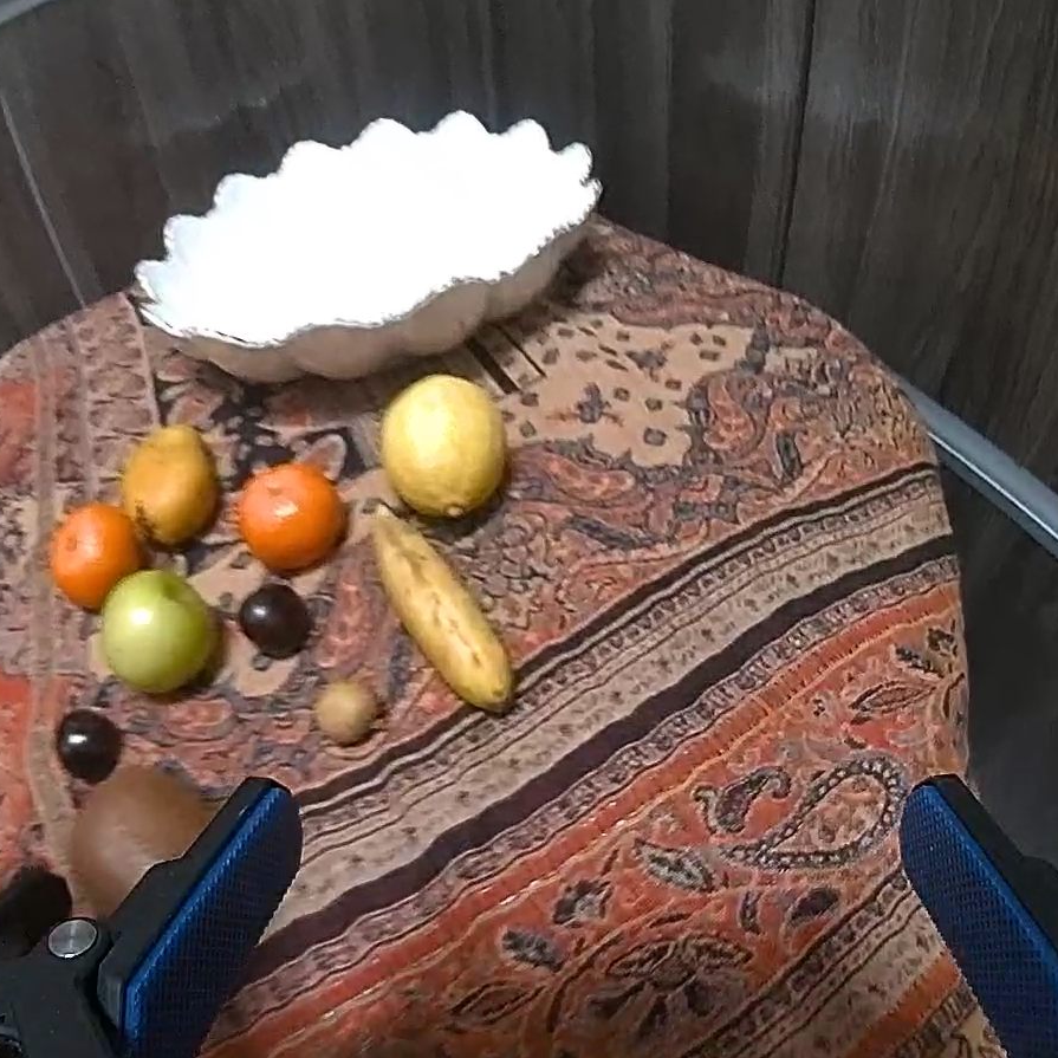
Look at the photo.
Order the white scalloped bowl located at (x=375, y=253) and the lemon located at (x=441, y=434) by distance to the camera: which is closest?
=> lemon
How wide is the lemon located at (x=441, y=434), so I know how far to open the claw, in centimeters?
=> 5.2
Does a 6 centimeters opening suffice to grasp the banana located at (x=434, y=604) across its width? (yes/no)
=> yes
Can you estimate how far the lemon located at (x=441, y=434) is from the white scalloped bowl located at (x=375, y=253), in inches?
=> 9.8
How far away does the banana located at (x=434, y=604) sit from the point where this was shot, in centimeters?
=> 25.3
